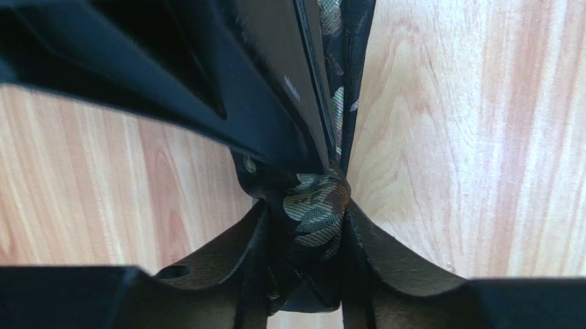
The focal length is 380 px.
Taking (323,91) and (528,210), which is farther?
(528,210)

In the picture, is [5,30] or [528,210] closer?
[5,30]

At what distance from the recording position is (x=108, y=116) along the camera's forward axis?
163 mm

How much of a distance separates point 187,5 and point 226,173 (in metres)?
0.10

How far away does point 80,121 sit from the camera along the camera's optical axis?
16.6cm

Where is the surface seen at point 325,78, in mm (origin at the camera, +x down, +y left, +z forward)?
(-24, -9, 106)

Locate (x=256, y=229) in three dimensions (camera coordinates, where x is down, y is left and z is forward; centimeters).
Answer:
(1.8, 1.0, 10.6)

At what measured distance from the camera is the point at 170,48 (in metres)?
0.08

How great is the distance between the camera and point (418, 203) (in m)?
0.15

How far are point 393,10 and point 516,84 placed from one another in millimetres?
49

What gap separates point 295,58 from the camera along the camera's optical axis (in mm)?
82

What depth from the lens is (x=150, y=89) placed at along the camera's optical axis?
0.296ft

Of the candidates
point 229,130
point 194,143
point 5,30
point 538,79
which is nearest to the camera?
point 5,30

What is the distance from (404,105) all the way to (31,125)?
0.16 meters

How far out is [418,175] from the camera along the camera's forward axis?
14.3 centimetres

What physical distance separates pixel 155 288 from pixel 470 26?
0.13 meters

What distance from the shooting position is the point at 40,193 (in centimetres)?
18.2

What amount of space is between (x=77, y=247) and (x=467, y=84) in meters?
0.19

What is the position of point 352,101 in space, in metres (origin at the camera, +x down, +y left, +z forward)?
(-0.022, -0.021, 0.133)

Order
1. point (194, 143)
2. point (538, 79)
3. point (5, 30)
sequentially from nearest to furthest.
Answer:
point (5, 30) → point (538, 79) → point (194, 143)

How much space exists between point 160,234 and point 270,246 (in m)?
0.07

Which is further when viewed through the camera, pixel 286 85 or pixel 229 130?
pixel 229 130

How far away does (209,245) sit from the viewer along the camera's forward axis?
9.5 cm
